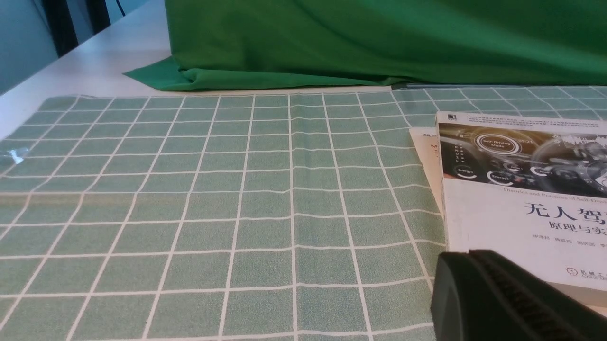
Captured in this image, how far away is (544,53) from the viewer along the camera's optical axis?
58.9 cm

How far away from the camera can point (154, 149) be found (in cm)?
44.4

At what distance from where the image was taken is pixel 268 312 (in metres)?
0.276

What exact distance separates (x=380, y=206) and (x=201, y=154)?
0.190 m

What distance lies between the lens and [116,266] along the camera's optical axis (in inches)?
12.12

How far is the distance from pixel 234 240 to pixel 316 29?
33.4cm

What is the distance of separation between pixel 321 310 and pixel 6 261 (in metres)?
0.231

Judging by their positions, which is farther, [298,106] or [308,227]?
[298,106]

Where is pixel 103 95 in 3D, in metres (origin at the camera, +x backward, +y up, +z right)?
(-0.554, 0.104, -0.260)

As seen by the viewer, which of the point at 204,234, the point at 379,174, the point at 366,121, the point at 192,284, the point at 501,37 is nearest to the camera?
the point at 192,284

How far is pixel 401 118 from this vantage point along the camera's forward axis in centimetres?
51.7

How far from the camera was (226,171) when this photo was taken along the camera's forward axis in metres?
0.413

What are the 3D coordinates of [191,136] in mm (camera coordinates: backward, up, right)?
(-470, 44, -125)

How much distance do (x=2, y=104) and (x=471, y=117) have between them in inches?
21.53

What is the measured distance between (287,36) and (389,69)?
0.488ft

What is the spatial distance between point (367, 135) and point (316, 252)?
197 mm

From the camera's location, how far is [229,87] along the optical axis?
0.570 m

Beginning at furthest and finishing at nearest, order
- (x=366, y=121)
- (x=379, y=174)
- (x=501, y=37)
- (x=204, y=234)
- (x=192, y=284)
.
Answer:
(x=501, y=37)
(x=366, y=121)
(x=379, y=174)
(x=204, y=234)
(x=192, y=284)

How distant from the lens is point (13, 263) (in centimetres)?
30.9

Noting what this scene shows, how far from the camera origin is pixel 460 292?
97 mm

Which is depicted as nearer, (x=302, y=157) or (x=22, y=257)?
(x=22, y=257)

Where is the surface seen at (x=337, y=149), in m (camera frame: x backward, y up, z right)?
(-0.450, 0.028, 0.034)
